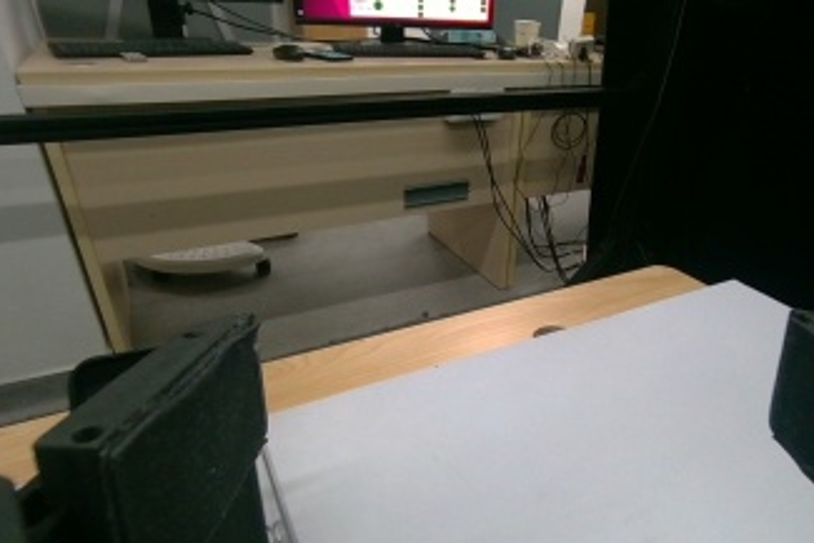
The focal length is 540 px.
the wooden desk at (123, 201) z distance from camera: 123.2 centimeters
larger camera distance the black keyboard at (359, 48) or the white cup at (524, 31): the white cup
